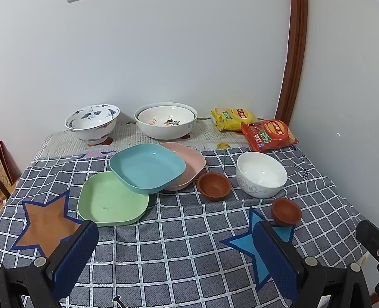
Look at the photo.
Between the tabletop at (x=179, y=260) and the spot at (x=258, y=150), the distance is 37.5 cm.
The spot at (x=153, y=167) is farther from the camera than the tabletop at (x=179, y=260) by 13.5 cm.
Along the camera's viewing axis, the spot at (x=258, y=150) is 51.1 cm out.
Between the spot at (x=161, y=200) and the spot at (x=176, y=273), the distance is 15.1 cm.
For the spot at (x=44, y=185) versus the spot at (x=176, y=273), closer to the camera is the spot at (x=176, y=273).
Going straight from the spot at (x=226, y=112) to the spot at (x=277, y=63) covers 35.3 cm.
